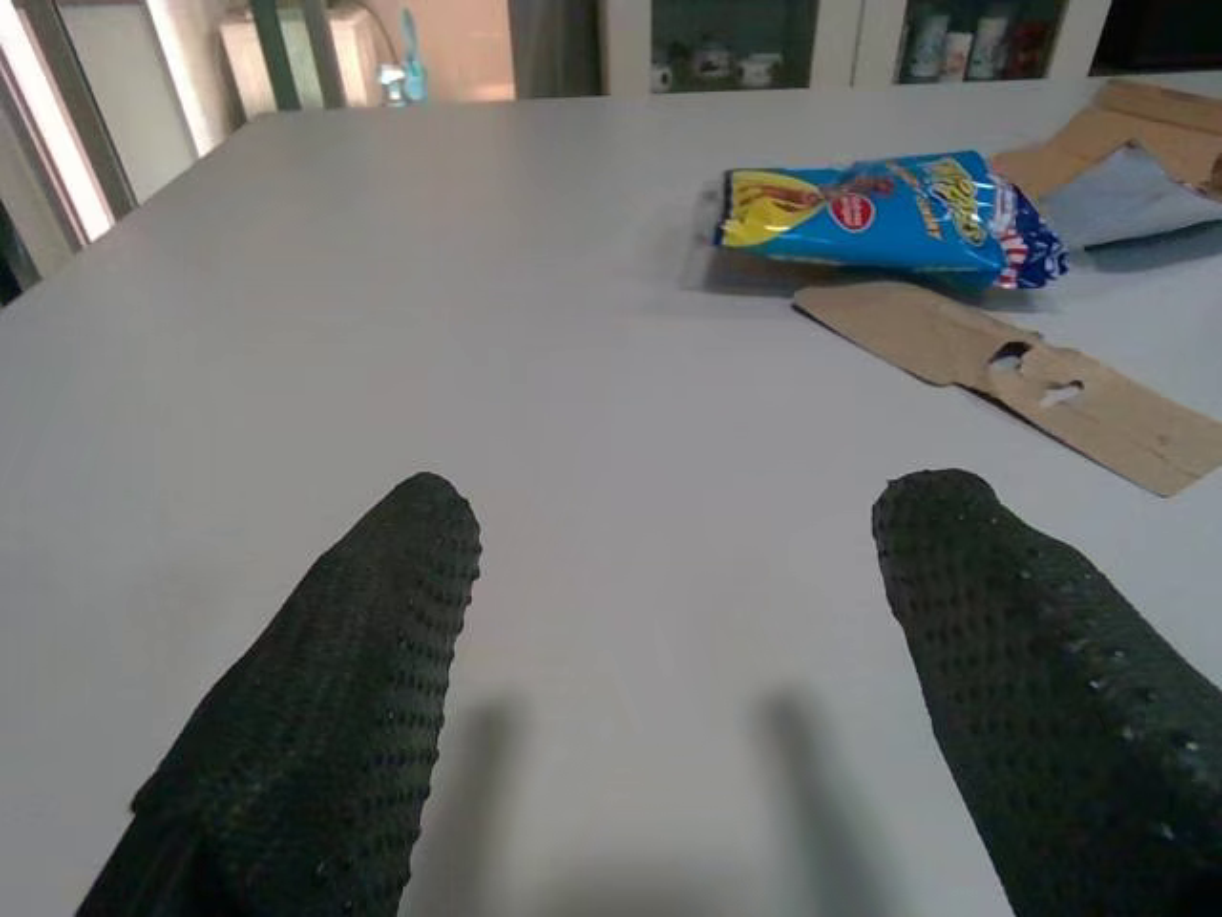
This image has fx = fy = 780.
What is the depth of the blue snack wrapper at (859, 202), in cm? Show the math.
Physical size ≈ 13.3 cm
Endpoints: (727, 182), (1051, 232)
Size in the image = √((1051 - 727)² + (232 - 182)²) = 328 px
Depth = focal length × physical size / size in the image = 780 × 13.3 / 328 = 31.6 cm
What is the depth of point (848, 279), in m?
0.316
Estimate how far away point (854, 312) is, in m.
0.299
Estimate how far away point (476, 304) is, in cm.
32.6
